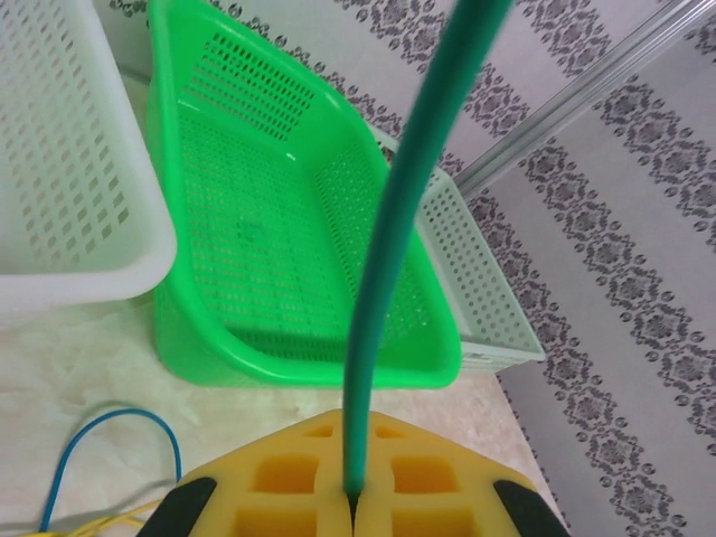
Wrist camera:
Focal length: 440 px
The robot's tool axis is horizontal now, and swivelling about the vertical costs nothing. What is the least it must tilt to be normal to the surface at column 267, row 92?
14 degrees
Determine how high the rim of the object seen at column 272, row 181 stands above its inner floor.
9cm
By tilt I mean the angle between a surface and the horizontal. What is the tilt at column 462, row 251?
87 degrees
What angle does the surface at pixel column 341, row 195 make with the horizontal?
78 degrees
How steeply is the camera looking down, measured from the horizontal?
30 degrees
